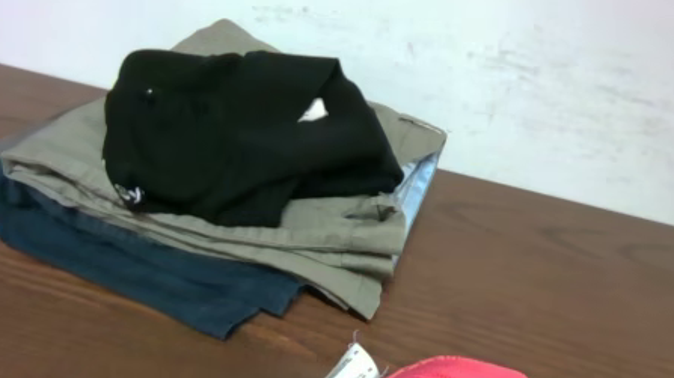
Input: I'm curious how wide the cloth at column 213, row 152 is. Report lengths in m. Round it. Just the number.
Output: 0.20
Input: Range to the cloth at column 213, row 152, in m? Round it. Just the number.
Output: 0.33
